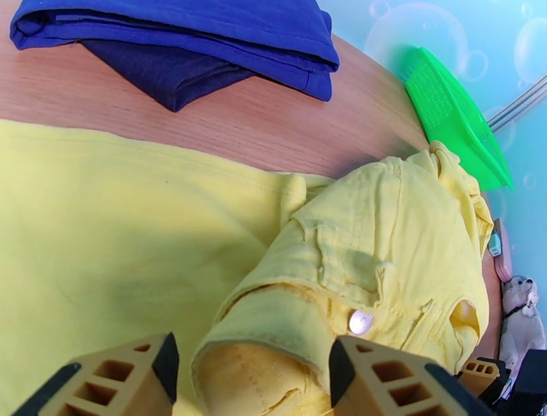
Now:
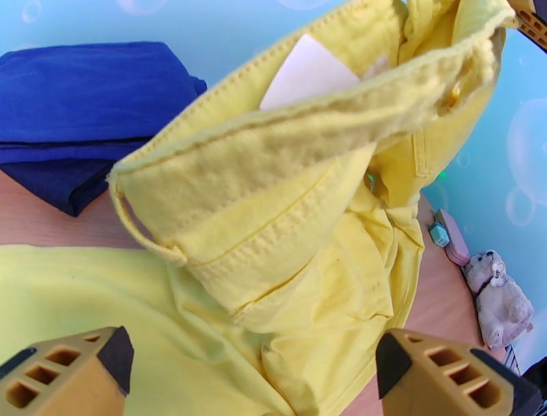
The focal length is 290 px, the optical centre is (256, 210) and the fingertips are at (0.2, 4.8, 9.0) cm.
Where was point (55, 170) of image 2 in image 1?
[160, 55]
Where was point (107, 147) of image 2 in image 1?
[225, 45]
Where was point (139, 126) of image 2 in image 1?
[268, 34]
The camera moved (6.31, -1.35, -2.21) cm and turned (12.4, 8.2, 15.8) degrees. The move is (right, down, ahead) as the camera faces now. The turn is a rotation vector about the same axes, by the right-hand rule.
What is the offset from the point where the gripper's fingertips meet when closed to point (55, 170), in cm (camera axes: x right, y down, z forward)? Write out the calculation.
Same point in image 1: (160, 55)
Lens distortion: too large to triangulate
Estimated depth ≈ 22.3 cm
Right of the camera ≈ -19.5 cm
Down from the camera ≈ -3.9 cm
From the fingertips = (right, down, depth) - fingertips = (-19.5, -3.9, 22.3) - (0.2, 4.8, 9.0) = (-19.7, -8.7, 13.3) cm
Between the fingers? no
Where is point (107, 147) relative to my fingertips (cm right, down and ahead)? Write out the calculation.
Same point in image 1: (225, 45)
Lens distortion: too large to triangulate
Estimated depth ≈ 26.4 cm
Right of the camera ≈ -15.6 cm
Down from the camera ≈ -6.6 cm
From the fingertips = (right, down, depth) - fingertips = (-15.6, -6.6, 26.4) - (0.2, 4.8, 9.0) = (-15.8, -11.4, 17.4) cm
Between the fingers? no
